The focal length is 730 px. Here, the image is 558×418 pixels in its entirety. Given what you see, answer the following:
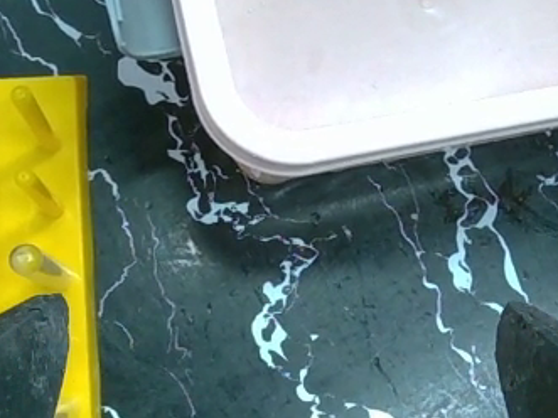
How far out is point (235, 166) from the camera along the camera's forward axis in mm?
379

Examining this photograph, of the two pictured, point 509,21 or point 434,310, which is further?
point 509,21

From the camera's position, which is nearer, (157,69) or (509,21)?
(157,69)

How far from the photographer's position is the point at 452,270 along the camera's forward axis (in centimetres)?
38.2

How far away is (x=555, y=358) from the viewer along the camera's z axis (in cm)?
11.5

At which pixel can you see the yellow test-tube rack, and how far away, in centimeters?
[10,152], 35.1 centimeters

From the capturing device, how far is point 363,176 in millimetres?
385

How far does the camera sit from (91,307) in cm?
35.2

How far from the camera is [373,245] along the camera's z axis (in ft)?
1.244

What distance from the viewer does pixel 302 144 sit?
233 mm

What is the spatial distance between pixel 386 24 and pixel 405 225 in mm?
111

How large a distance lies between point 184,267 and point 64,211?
0.064m

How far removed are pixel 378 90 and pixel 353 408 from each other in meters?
0.168

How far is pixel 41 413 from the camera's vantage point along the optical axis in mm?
135

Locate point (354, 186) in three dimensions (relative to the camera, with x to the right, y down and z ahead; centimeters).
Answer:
(4.0, -1.2, 38.4)

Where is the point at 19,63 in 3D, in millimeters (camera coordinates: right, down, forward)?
(-132, -74, 375)

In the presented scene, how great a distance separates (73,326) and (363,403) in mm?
147
